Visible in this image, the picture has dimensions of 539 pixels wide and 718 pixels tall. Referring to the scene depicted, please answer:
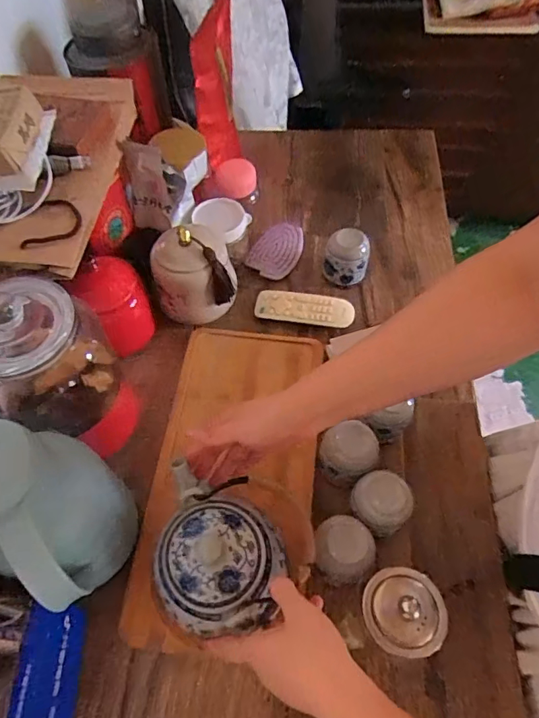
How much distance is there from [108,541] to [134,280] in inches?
13.87

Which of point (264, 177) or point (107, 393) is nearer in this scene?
point (107, 393)

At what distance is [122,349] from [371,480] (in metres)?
0.372

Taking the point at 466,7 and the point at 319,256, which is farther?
the point at 466,7

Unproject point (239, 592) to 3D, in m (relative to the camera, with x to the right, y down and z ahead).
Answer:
(-0.028, 0.212, 0.425)

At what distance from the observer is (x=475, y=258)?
39.6 cm

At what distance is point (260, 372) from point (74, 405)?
0.855 ft

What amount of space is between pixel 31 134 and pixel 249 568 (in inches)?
20.40

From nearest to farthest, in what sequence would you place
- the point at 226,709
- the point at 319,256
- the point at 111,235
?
the point at 226,709
the point at 111,235
the point at 319,256

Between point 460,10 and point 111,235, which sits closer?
point 111,235

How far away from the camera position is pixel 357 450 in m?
0.539

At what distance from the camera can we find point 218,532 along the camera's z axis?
17.48 inches

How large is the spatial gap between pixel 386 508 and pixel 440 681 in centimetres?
17.5

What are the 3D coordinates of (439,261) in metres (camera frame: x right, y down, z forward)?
(0.281, -0.161, 0.821)

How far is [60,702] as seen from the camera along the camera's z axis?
434 millimetres

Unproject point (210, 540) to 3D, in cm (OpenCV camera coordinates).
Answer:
(-5.6, 17.0, 43.8)

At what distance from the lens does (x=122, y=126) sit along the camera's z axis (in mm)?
675

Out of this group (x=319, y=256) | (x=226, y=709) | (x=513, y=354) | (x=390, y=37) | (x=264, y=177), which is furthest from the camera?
(x=390, y=37)

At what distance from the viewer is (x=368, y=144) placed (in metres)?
0.948

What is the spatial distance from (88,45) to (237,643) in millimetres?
845

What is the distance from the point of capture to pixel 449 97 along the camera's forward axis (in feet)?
4.489

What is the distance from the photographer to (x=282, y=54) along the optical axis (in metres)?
1.168

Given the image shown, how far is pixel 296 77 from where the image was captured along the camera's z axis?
126.6 cm
